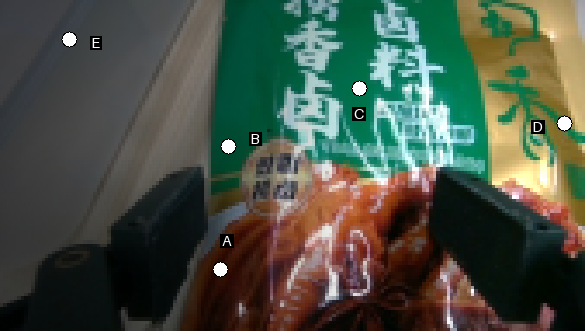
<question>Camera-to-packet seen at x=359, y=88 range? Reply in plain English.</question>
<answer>Estimated at 0.108 meters.</answer>
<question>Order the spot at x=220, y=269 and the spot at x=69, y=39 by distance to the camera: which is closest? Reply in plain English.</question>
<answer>Going with the spot at x=220, y=269.</answer>
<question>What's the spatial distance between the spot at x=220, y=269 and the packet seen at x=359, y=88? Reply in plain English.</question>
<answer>It comes to 0.077 meters.</answer>
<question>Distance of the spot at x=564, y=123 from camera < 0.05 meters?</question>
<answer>no</answer>
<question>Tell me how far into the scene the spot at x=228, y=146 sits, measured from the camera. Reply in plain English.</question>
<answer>Roughly 0.107 meters.</answer>
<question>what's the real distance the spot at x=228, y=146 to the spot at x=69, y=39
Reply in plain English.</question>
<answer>That's roughly 0.086 meters.</answer>
